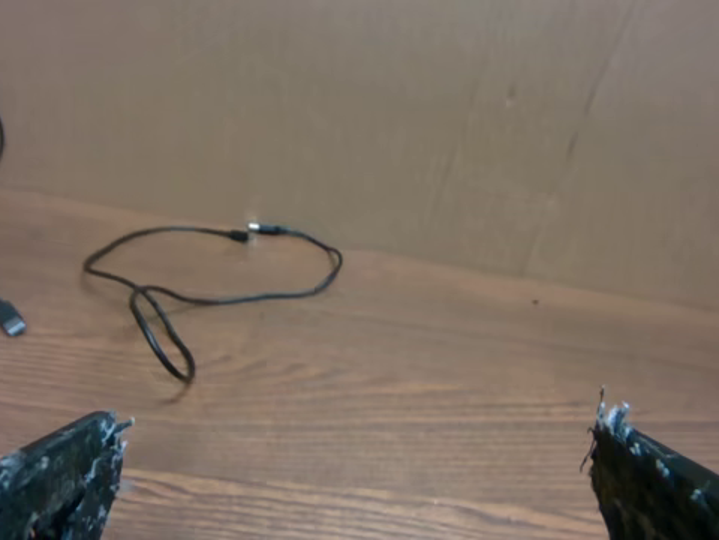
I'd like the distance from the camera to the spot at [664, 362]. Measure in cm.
55.9
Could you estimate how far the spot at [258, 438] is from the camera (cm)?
34.4
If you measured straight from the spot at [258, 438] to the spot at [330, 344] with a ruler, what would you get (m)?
0.130
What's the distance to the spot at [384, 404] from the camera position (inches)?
15.8
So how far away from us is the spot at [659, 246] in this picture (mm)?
678
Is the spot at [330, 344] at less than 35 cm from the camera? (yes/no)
no
